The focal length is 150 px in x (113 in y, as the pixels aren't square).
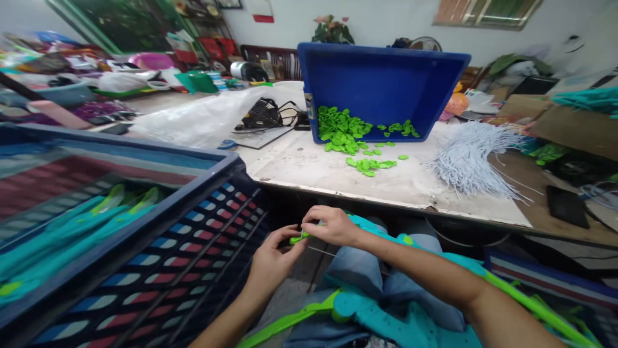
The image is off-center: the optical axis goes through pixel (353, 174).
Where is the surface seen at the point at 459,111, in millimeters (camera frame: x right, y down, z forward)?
(515, -404, 745)

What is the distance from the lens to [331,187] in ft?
1.437

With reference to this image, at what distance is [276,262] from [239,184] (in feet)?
0.849

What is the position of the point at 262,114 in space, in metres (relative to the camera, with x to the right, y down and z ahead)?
(-0.362, -0.316, 0.610)

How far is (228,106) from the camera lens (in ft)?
1.673

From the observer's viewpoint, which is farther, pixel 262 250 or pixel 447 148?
pixel 447 148

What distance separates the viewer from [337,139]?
57.9 cm

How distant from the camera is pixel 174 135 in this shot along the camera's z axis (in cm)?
51.7

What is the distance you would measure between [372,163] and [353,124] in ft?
0.893

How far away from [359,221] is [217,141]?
567mm

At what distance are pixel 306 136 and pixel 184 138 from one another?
37.2cm

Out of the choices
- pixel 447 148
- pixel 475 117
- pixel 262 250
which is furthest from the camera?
pixel 475 117

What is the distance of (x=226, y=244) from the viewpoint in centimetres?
38.1

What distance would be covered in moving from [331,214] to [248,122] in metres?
0.658

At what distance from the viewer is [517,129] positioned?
0.639 meters

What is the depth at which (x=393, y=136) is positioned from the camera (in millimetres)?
666

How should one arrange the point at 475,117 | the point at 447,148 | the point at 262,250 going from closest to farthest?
1. the point at 262,250
2. the point at 447,148
3. the point at 475,117

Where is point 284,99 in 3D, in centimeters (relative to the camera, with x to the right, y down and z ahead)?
(-27.7, -39.2, 60.9)

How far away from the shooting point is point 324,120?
2.074 feet

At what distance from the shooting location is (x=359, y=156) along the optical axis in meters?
0.551

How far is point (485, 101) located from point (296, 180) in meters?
2.002

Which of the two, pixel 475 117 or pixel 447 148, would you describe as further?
pixel 475 117
